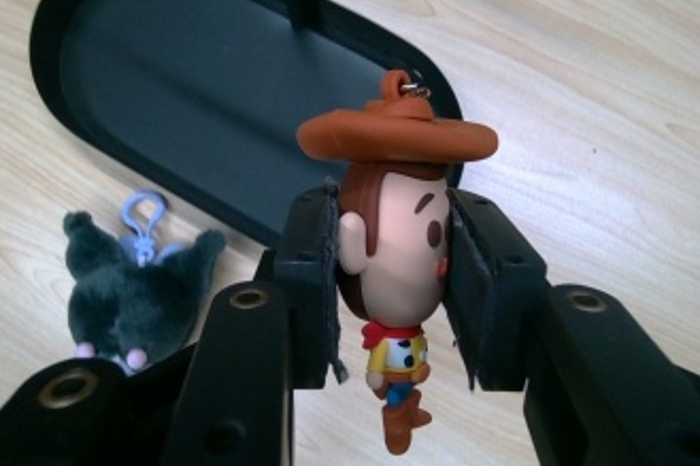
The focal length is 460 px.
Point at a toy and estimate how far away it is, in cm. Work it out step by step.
Location: (141, 286)
Opposite edges: (66, 256), (198, 305)
Size in pixels = sqrt((198 - 66)^2 + (305 - 256)^2) = 141 px
Actual size: about 8.3 cm
Depth = focal length * actual size / size in pixels = 460 * 8.3 / 141 = 27.1 cm
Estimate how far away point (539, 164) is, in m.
0.304
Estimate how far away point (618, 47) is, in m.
0.314
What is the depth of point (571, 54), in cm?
31.4
